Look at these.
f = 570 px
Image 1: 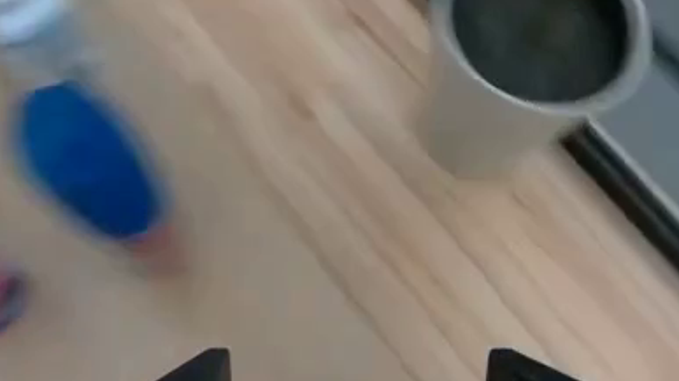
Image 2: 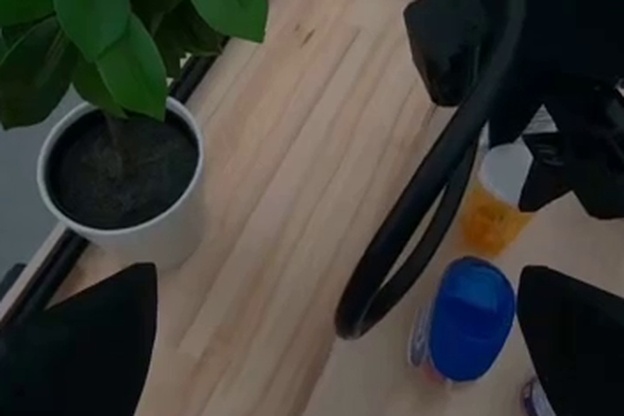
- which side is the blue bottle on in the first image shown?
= left
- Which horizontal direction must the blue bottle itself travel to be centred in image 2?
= left
